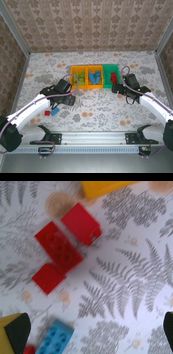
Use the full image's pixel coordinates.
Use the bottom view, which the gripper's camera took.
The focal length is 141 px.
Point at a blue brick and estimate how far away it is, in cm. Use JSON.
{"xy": [55, 337], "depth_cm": 18.7}
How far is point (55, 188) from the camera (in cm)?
19.8
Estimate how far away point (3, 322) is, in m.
0.076
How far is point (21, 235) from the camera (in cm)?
20.5
